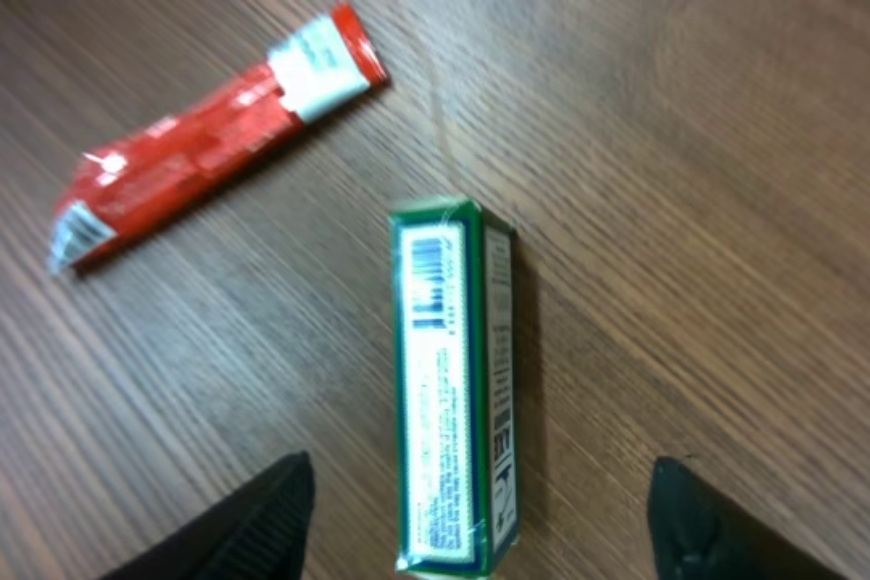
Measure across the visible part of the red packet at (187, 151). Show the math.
Real span ≈ 13.2 cm
Edge pixels: (54, 230), (370, 44)
Span in pixels = sqrt((370 - 54)^2 + (230 - 44)^2) = 367 px
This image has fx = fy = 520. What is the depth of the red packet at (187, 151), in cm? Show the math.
Distance = focal length * real span / span in pixels = 520 * 13.2 / 367 = 18.7 cm
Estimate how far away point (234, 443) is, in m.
0.19
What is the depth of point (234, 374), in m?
0.19
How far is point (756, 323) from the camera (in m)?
0.14
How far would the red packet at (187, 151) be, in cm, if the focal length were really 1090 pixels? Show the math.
Distance = focal length * real span / span in pixels = 1090 * 13.2 / 367 = 39.2 cm
